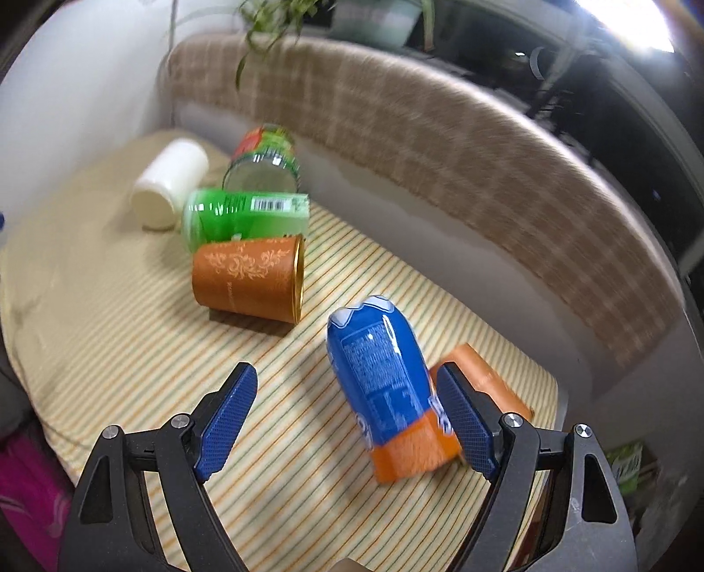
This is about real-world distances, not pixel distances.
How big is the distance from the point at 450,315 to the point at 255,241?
20.7cm

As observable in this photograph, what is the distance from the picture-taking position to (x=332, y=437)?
0.18 meters

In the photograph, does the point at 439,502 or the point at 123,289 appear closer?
the point at 439,502

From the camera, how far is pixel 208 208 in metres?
0.20

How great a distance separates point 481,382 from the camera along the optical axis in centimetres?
17.0

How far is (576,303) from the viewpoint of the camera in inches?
8.86

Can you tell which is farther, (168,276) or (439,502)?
(168,276)

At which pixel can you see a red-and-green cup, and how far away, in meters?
(263, 156), 0.229 meters

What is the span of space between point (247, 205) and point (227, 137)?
0.28m

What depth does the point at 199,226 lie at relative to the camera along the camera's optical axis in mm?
201

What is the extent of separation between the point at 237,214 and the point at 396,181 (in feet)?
0.57

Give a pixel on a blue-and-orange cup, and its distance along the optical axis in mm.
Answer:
(387, 391), 155 mm

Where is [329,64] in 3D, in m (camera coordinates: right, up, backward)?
(-0.019, 0.252, -0.219)

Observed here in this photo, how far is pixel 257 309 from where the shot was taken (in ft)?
0.63

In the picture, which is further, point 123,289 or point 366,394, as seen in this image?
point 123,289

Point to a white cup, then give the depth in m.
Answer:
(169,188), 0.214 m

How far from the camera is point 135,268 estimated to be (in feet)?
0.72

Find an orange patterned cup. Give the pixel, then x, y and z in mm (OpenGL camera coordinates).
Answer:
(248,279), at (-69, 10, -182)

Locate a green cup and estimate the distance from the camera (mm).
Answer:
[244, 219], 216 mm

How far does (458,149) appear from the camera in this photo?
0.713ft

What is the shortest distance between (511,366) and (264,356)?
0.26 meters

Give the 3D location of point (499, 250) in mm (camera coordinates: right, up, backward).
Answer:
(166, 47, -260)
